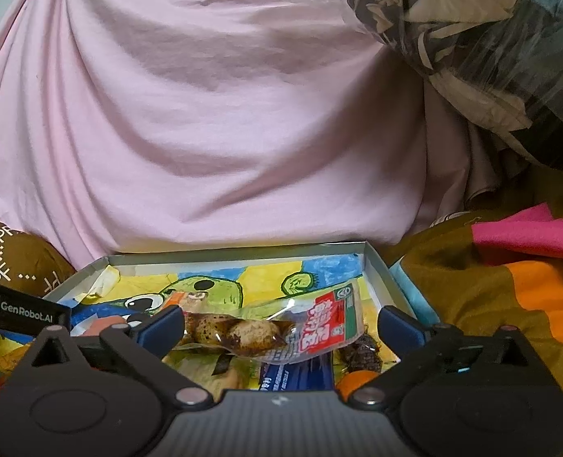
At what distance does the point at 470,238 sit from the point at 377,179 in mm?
194

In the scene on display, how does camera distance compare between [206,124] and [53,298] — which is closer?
[53,298]

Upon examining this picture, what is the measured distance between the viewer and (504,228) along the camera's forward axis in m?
0.191

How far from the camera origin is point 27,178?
0.370m

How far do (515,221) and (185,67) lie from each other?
46.0cm

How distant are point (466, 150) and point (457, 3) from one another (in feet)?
0.736

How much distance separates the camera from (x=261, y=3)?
15.89 inches

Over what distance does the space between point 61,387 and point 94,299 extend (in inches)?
13.05

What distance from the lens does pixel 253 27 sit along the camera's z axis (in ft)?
1.287

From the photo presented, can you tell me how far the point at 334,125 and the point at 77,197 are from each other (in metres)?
0.383

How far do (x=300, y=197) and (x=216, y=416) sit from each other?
339mm

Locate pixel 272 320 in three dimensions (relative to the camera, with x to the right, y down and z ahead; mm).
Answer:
(-5, 55, 174)

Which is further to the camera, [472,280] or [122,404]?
[472,280]

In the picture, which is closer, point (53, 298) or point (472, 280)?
point (472, 280)

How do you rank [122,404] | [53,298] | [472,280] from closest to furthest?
[122,404], [472,280], [53,298]

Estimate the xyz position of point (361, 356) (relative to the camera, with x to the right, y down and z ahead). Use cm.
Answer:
(5.5, 8.6, 18.8)

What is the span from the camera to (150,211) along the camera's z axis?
366 millimetres

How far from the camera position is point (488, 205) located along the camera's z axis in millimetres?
322

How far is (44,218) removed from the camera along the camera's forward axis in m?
0.361

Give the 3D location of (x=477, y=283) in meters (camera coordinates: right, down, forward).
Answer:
(0.135, 0.037, 0.174)

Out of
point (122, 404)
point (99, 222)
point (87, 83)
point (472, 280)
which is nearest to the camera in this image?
point (122, 404)

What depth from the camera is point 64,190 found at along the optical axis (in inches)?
14.48

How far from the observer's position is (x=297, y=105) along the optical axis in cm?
39.1
